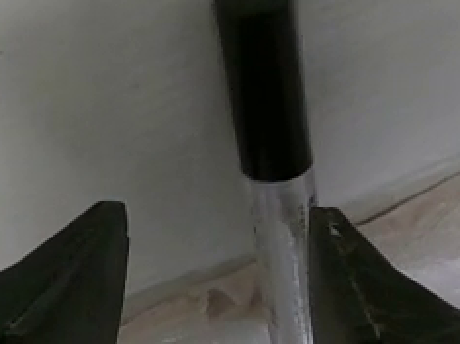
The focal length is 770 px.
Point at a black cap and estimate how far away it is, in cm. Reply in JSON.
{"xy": [253, 12], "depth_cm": 12.7}
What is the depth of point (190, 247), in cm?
16.8
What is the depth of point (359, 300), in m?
0.095
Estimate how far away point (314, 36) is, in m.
0.141
